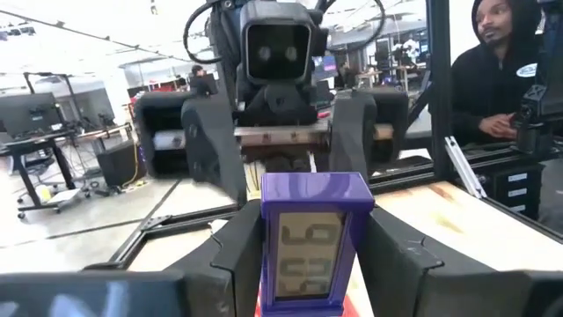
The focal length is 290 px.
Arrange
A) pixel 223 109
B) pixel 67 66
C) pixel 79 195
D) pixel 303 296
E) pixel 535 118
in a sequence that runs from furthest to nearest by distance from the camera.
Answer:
pixel 67 66, pixel 79 195, pixel 535 118, pixel 223 109, pixel 303 296

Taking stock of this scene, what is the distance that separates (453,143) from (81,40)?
535.9 centimetres

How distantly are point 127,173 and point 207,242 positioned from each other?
4.29 metres

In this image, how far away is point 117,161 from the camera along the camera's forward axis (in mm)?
3673

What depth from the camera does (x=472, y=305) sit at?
4.7cm

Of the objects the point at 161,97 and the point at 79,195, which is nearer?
the point at 161,97

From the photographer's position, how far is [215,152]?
160mm

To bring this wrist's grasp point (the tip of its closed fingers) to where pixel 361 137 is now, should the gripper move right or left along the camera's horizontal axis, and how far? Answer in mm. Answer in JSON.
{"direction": "right", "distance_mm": 38}

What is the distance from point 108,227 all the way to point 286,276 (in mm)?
3265

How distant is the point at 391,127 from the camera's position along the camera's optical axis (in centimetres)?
20.8

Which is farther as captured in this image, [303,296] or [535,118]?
[535,118]

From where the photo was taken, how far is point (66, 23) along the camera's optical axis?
387.6cm

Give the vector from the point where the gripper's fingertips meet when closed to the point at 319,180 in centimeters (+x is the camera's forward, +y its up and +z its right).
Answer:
(-1.1, 1.2, 0.2)

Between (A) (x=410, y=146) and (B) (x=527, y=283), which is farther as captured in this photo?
(A) (x=410, y=146)

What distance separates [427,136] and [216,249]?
3.109 ft

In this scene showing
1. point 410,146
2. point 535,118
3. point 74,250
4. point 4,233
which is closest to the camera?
point 535,118

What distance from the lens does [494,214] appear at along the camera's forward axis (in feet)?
1.69

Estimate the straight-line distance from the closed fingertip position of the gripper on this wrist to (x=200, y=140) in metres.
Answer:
0.09

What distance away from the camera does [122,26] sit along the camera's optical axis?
14.070 feet

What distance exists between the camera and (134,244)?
0.63m

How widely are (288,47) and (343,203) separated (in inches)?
5.26

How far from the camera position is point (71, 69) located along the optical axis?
434.6 cm

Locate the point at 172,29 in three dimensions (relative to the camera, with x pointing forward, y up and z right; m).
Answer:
(4.504, 2.095, -1.771)

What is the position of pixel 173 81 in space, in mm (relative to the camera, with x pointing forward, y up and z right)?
(4869, 1367, -1894)

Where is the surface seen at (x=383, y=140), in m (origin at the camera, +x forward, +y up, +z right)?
(0.215, 0.016, 0.075)

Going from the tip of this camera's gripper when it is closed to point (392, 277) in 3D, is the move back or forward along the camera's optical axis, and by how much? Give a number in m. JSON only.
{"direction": "back", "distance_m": 0.037}

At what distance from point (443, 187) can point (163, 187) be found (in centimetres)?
360.5
